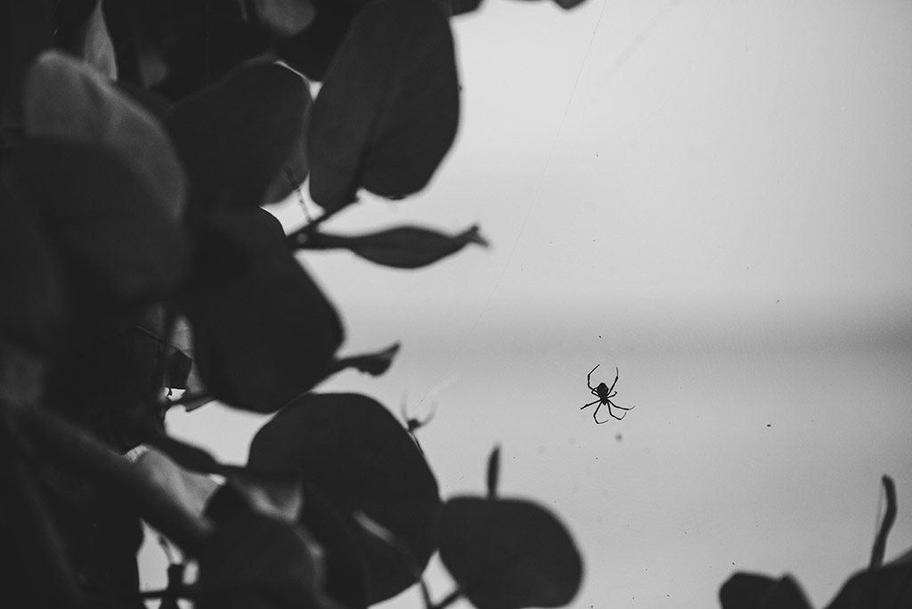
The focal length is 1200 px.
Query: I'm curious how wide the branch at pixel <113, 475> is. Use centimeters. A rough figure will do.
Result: 2cm
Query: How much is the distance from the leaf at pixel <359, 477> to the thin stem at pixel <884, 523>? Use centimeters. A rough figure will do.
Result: 41cm
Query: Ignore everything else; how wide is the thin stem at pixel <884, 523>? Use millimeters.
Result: 8mm
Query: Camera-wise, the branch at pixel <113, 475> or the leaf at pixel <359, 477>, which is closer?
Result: The branch
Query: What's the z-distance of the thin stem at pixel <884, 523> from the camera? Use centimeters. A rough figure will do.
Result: 91cm
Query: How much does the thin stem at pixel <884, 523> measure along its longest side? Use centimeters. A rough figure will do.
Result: 7cm
